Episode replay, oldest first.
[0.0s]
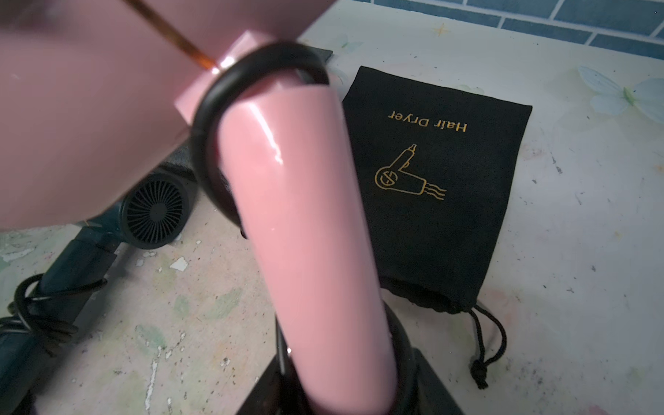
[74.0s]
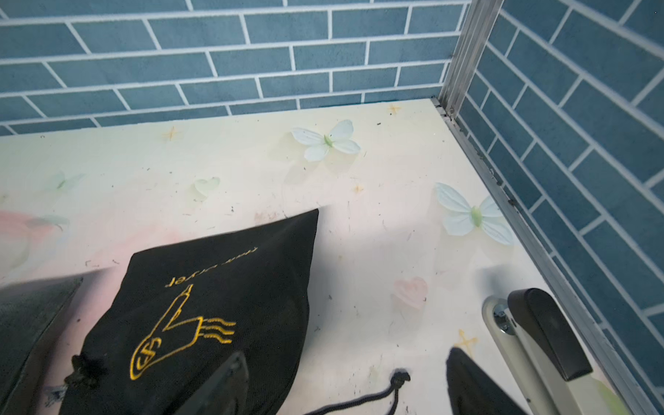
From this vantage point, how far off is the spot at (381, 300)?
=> 0.262 m
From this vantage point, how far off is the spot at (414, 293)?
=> 0.266 m
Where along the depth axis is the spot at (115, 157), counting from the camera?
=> 0.393 m
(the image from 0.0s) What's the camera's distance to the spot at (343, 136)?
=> 0.059 m
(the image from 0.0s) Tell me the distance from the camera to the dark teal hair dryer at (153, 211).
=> 0.232 m
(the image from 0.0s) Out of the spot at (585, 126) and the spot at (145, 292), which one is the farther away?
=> The spot at (585, 126)
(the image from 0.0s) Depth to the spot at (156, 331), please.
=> 0.219 m
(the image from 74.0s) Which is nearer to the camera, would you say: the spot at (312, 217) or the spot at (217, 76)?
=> The spot at (312, 217)
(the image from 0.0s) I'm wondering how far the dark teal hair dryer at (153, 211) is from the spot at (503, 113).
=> 0.380 m
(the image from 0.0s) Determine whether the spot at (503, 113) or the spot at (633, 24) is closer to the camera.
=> The spot at (503, 113)
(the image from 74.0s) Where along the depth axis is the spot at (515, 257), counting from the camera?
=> 0.293 m
